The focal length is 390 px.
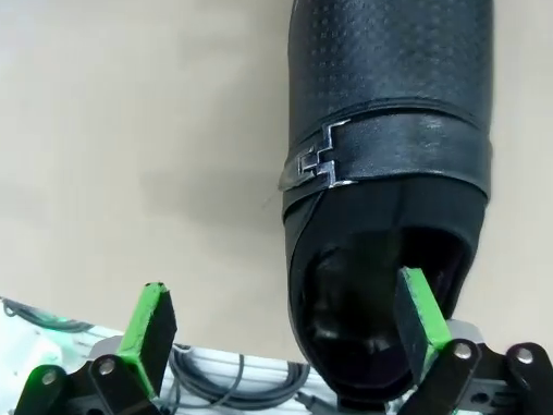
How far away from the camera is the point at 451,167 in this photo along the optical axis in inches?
4.66

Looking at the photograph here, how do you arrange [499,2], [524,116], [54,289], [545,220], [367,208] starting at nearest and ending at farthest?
1. [367,208]
2. [499,2]
3. [524,116]
4. [545,220]
5. [54,289]

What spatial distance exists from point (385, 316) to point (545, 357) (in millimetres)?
86

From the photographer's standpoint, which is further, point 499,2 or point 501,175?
point 501,175

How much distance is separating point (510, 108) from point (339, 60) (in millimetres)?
118

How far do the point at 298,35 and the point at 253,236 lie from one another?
12.5 cm

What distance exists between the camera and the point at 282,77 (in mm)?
195

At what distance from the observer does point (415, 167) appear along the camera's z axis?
119 millimetres

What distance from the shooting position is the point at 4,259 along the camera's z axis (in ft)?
0.90

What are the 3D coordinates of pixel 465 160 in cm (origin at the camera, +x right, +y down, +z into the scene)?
(6.3, -1.5, 12.0)

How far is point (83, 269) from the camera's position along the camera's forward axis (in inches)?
10.46

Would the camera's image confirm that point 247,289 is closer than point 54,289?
Yes

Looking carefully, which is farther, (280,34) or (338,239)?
(280,34)

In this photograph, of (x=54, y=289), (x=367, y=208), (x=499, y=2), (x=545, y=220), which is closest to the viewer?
(x=367, y=208)

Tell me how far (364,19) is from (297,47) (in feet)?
0.11

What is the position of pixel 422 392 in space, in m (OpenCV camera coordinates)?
(0.033, 0.042, 0.078)

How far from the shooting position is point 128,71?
199 millimetres

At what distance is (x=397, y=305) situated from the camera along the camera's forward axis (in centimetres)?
13.1

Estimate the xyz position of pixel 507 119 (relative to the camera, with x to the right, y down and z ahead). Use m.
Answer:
(0.129, -0.049, 0.191)

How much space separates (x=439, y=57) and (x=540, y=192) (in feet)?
0.47

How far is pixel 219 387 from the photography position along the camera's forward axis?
515 millimetres

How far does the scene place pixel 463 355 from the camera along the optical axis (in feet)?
0.29

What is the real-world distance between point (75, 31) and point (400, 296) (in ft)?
0.70
